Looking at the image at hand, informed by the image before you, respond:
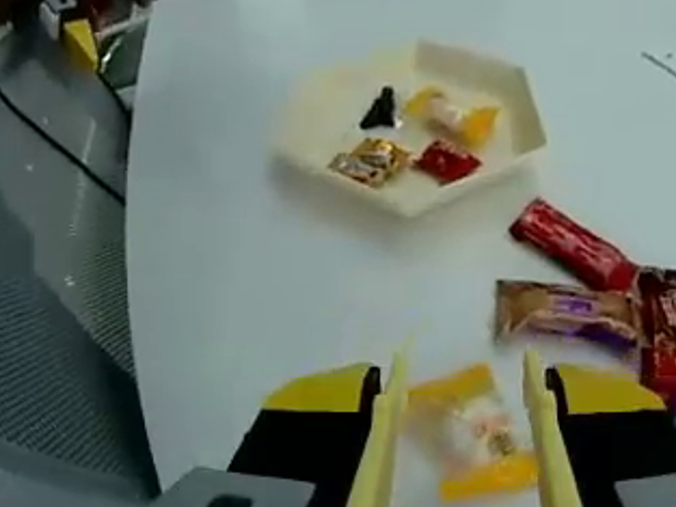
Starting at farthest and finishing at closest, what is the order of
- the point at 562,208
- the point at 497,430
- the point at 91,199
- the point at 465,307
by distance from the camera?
1. the point at 91,199
2. the point at 562,208
3. the point at 465,307
4. the point at 497,430

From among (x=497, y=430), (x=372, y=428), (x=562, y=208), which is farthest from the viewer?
(x=562, y=208)

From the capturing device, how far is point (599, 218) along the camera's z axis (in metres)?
0.278

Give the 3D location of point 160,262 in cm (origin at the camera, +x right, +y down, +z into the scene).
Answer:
(-12.9, 1.0, 31.3)

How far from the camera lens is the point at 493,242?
281mm

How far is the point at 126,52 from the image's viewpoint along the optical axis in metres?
1.352

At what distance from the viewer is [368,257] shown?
0.290m

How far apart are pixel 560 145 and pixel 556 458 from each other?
321 mm

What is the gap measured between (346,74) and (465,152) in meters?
0.150

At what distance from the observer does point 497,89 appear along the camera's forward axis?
36.8cm

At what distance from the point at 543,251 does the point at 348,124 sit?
7.64 inches

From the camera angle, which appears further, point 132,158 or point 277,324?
point 132,158

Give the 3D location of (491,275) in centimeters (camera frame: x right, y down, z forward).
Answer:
(9.2, 1.4, 26.7)

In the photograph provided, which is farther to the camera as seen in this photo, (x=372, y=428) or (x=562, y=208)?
(x=562, y=208)

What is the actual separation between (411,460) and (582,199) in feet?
0.709

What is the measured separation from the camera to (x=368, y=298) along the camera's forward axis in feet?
0.888

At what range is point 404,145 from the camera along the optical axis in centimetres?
34.5

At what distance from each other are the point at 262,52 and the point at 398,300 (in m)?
0.371

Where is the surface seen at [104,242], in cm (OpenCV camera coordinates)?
(-19.8, 0.0, 34.9)

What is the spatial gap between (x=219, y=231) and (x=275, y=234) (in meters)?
0.044

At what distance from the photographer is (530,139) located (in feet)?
1.020

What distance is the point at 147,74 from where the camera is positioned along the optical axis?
20.16 inches

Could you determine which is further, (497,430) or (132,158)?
(132,158)
